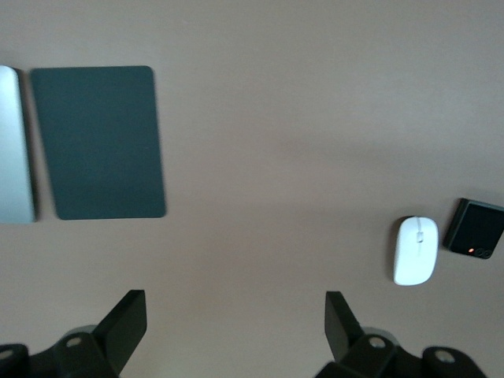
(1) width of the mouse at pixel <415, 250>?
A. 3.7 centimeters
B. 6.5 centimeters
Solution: B. 6.5 centimeters
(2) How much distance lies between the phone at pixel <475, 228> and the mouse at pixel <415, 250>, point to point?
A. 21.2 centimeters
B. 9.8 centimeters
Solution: B. 9.8 centimeters
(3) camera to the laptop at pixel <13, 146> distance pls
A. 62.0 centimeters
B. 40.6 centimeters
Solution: B. 40.6 centimeters
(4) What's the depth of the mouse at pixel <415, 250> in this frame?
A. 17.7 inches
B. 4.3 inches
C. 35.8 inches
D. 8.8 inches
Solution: A. 17.7 inches
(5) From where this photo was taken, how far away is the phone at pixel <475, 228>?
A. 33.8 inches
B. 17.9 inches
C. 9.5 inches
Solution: B. 17.9 inches
